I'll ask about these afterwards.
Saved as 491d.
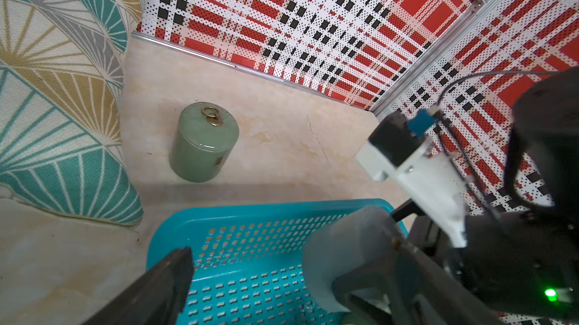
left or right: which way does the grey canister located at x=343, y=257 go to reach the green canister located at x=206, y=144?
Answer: Left
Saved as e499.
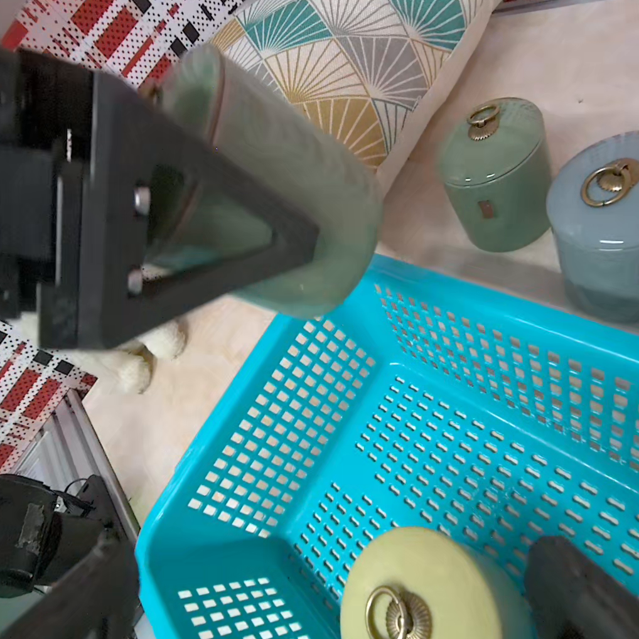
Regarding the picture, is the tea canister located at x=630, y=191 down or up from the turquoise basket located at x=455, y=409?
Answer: Up
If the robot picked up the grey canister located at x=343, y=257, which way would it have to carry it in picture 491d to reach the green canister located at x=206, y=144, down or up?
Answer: Up
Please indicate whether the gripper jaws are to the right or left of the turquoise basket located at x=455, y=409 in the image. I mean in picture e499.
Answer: Left
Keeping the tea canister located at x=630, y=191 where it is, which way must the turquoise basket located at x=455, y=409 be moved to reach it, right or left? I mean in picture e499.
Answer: Right
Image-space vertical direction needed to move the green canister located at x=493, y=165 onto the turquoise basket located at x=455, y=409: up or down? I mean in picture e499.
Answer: Down
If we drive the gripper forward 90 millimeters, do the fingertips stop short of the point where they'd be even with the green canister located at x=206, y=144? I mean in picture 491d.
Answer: Yes
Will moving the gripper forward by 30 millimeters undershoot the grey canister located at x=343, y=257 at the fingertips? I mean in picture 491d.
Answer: Yes
